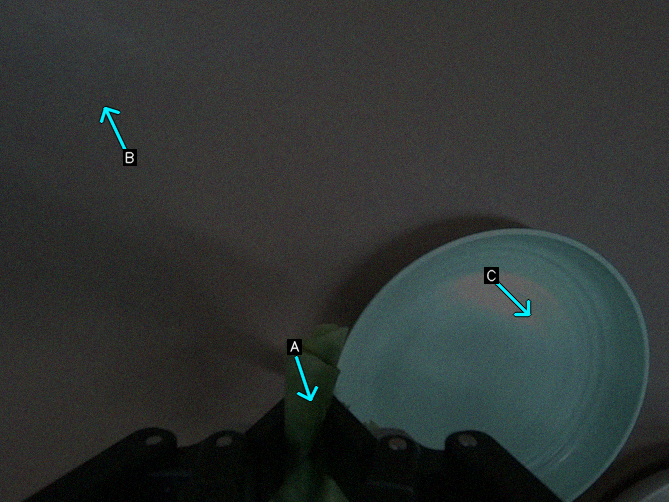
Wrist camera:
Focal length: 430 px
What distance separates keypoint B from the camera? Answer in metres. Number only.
0.212
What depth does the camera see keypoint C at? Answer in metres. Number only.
0.258
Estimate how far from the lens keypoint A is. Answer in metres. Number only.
0.126
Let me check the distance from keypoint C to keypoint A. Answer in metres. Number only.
0.182
